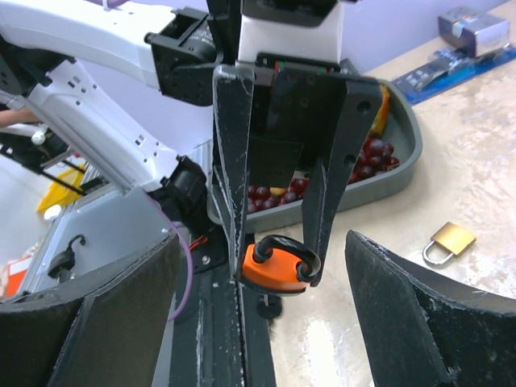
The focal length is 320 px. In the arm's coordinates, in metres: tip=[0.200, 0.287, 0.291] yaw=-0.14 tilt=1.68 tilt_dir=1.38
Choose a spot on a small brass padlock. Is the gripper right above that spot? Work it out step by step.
Small brass padlock: at (450, 240)
Going straight down, the gripper lands at: (296, 283)
Offset right in the image ≈ 0.124 m
Offset up in the image ≈ 0.143 m
Image right, in the arm's axes = (cos(yaw), sin(yaw)) = (cos(-0.14), sin(-0.14)) = (0.990, -0.140)
Image up, in the arm's axes = (-sin(yaw), cos(yaw)) = (0.140, 0.990)
Move = offset right × image right + offset up × image up = 0.124 × (0.990, -0.140) + 0.143 × (0.140, 0.990) = (0.143, 0.124) m
Goal = tip + move = (0.200, 0.287) + (0.143, 0.124) = (0.343, 0.411) m
Length of the move = √(0.143² + 0.124²) = 0.189 m
Lined up (within 0.02 m)? 0.189 ≥ 0.02, so no
